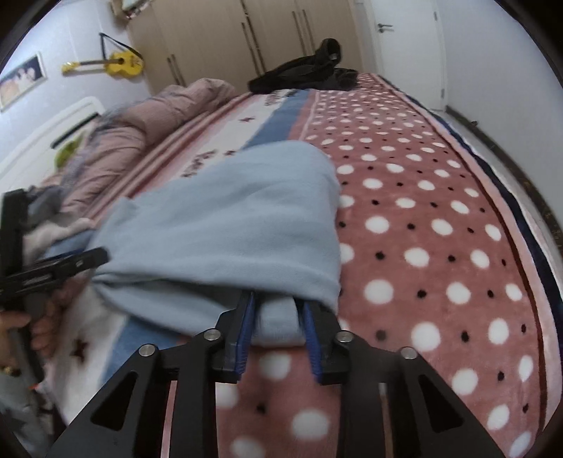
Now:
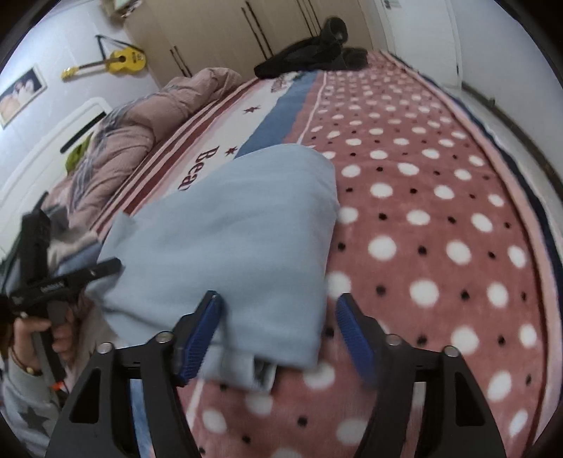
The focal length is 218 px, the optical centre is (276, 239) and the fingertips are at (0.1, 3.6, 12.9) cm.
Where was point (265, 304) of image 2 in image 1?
[288, 256]
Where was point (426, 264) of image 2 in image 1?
[416, 236]
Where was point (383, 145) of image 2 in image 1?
[372, 150]
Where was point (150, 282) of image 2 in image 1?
[160, 252]
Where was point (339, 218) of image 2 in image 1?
[338, 203]
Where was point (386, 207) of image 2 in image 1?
[378, 195]
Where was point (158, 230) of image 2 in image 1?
[163, 211]
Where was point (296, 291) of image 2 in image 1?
[314, 244]
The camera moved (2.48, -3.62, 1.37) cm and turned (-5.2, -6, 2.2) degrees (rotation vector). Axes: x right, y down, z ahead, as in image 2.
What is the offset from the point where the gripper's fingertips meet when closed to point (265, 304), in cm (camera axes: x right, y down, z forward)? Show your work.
Same point in image 1: (288, 256)
Lens distortion: small
With the camera's turn undone = (288, 256) rotated by (5.2, 6, -2.2) degrees = (311, 235)
Shift in y = 235 − 304 = -69 px
Pixels from centre = 235 − 239 = -4 px
Depth = (focal length × move down − pixels from centre × move ahead) / shift = (218 × (-3.62) − (-4) × 1.37) / (-69) = (-789.16 − (-5.48)) / (-69) = -783.68 / (-69) = 11.4 cm
Right of the camera = (x − centre x) × depth / focal length = (265 − 276) × 11.4 / 218 = -0.6 cm
Down from the camera = (y − centre y) × depth / focal length = (304 − 239) × 11.4 / 218 = 3.4 cm
From the fingertips = (right, down, depth) − fingertips = (-0.6, 3.4, 11.4) − (0.1, 3.6, 12.9) = (-0.7, -0.2, -1.5) cm
Between the fingers? yes
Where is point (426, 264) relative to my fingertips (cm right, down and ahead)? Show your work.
Same point in image 1: (416, 236)
Lens distortion: too large to triangulate
Estimated depth ≈ 12.0 cm
Right of the camera ≈ 10.1 cm
Down from the camera ≈ 1.6 cm
From the fingertips = (right, down, depth) − fingertips = (10.1, 1.6, 12.0) − (0.1, 3.6, 12.9) = (10.0, -2.0, -0.9) cm
Between the fingers? no
